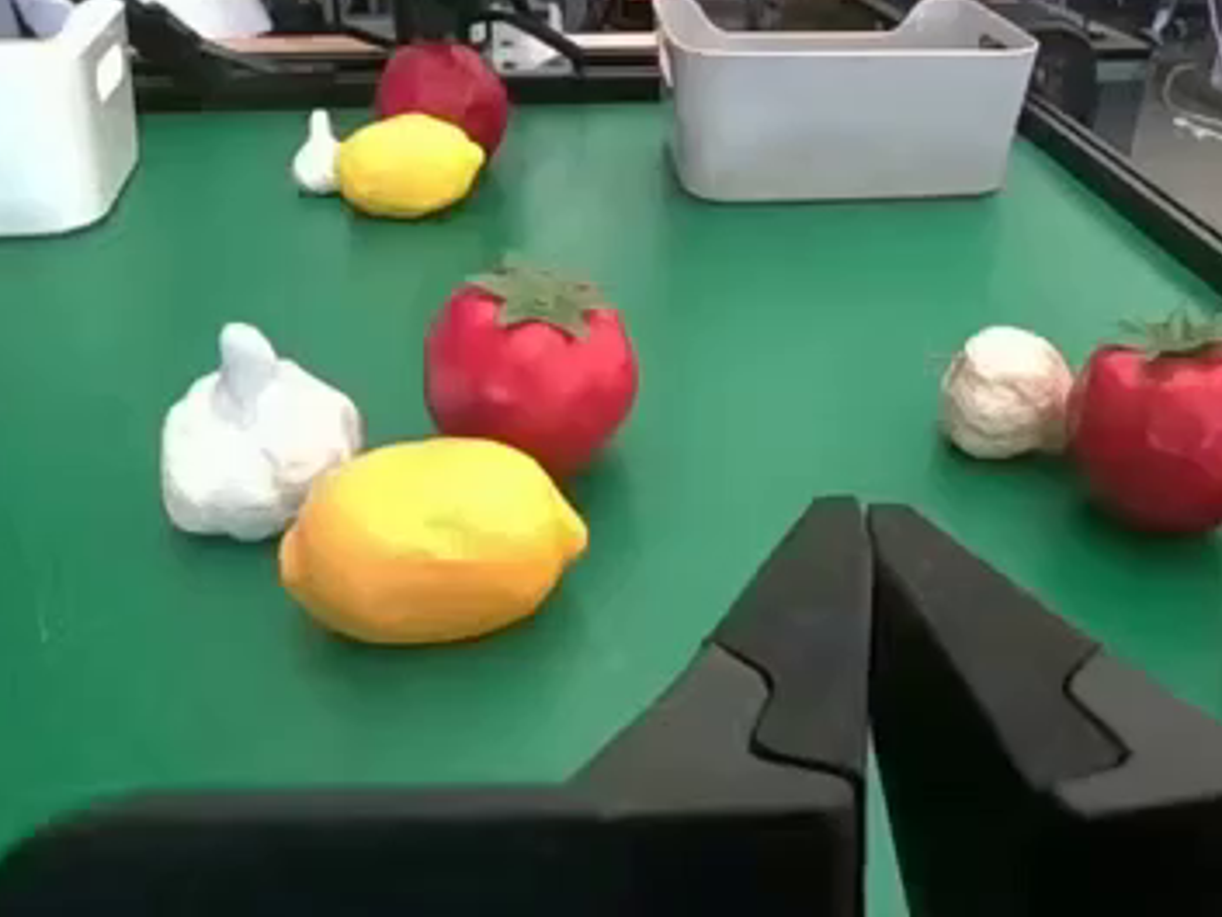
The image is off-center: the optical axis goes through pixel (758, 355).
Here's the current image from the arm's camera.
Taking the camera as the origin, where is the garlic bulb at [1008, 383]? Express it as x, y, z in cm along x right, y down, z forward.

(8.4, 0.9, 37.9)

